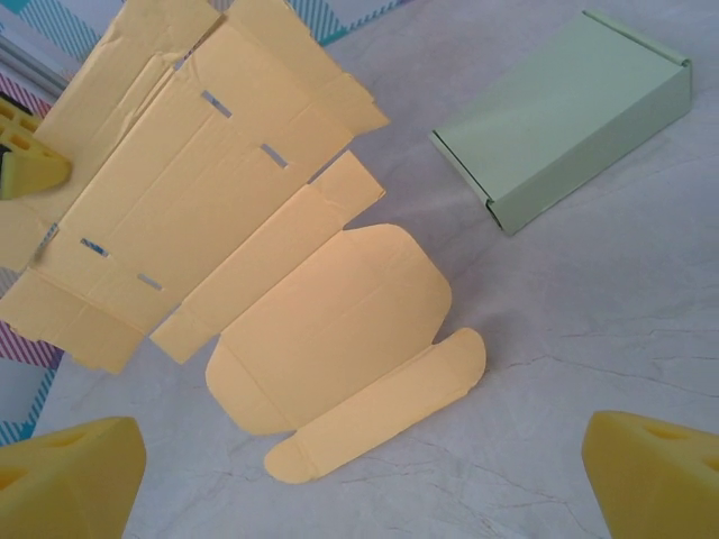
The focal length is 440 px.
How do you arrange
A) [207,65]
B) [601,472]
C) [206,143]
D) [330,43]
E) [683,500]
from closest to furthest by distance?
[683,500]
[601,472]
[207,65]
[206,143]
[330,43]

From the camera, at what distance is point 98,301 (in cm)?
33.5

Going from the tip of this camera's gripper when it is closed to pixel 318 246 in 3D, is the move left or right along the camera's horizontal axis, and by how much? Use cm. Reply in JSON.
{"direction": "left", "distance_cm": 2.7}

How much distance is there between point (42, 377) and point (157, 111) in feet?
2.148

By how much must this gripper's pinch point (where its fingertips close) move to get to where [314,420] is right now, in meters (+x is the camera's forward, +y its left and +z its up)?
(0.253, 0.033, -0.082)

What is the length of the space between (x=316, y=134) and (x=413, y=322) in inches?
5.49

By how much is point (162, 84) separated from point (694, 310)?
33.3cm

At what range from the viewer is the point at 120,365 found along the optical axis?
354mm

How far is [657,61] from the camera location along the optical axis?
284mm

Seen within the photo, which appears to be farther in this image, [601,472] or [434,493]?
[434,493]

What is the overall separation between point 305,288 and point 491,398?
0.149 meters

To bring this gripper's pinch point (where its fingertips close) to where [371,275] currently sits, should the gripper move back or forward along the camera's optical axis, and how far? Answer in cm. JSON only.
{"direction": "forward", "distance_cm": 20.9}

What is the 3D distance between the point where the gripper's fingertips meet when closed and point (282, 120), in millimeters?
217

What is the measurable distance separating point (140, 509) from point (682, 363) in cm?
48.3

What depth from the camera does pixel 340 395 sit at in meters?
0.334

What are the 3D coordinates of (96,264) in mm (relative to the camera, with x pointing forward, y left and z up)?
(316, 186, 5)

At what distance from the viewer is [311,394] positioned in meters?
0.338

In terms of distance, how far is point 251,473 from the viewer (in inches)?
15.10

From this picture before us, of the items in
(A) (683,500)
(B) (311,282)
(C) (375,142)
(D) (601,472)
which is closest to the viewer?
(A) (683,500)

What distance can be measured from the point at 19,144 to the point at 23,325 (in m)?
0.137

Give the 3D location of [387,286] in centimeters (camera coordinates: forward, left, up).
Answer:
(30.1, -2.2, -1.1)

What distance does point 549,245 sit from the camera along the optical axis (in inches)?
12.54

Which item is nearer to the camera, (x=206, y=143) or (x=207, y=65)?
(x=207, y=65)

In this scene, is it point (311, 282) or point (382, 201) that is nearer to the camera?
point (311, 282)

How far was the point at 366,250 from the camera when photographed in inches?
11.73

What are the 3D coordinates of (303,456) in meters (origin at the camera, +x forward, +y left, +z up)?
(0.345, 0.039, -0.145)

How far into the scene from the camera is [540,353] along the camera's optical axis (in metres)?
0.292
